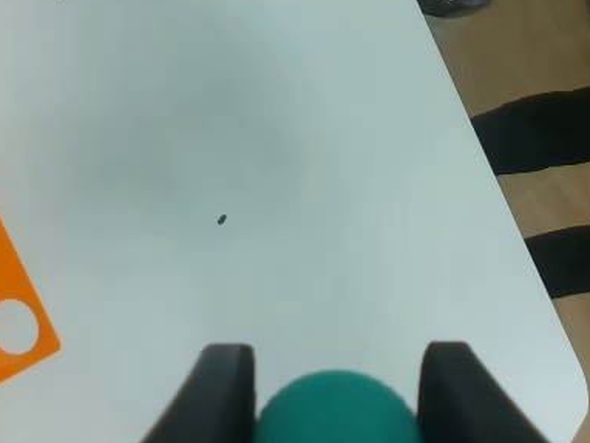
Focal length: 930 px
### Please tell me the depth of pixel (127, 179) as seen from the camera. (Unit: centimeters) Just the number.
39.9

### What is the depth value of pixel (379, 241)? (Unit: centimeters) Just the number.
53.7

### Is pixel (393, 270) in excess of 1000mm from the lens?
No.

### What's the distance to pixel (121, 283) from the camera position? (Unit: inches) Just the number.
14.9

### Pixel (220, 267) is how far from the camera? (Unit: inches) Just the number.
16.8

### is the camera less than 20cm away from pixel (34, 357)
No.

